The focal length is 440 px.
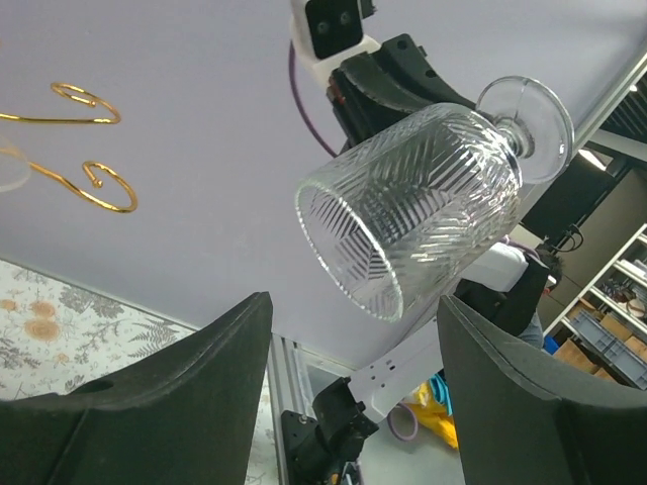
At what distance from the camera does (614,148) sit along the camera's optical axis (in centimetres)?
438.6

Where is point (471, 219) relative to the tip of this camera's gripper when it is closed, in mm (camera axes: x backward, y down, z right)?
(-17, -29, 47)

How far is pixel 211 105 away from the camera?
0.695 meters

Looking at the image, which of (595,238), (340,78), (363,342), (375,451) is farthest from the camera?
(595,238)

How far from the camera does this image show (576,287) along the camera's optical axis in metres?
4.077

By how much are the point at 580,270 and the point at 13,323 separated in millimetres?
4624

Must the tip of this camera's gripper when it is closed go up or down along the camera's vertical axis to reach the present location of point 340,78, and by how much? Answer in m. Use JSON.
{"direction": "up", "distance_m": 0.128}

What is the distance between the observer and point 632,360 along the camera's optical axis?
3215mm

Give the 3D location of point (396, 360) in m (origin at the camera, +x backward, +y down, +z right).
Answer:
(-0.579, 0.159, 0.100)

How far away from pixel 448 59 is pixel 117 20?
500 mm

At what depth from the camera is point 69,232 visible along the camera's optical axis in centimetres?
73.5

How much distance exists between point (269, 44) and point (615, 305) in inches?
161.77

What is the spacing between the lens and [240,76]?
2.240ft

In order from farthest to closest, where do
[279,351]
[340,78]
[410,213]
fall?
[279,351] → [340,78] → [410,213]

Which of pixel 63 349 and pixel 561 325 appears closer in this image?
pixel 63 349

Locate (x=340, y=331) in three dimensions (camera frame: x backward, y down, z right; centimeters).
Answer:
(-94.3, 19.4, 3.8)

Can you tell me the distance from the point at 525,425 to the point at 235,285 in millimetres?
798

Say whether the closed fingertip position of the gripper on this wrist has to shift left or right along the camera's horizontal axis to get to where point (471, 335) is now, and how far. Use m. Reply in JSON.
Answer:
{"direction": "right", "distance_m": 0.026}

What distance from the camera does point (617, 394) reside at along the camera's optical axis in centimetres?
6.2

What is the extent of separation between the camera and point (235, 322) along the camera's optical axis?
0.379ft

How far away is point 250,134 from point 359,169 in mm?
596

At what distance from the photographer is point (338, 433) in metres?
0.569

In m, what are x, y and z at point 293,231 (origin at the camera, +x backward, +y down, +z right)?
(-0.818, -0.019, -0.053)

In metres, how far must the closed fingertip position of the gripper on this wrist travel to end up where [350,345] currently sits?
0.843

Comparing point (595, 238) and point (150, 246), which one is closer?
point (150, 246)

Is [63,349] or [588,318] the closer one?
[63,349]

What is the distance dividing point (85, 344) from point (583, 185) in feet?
3.316
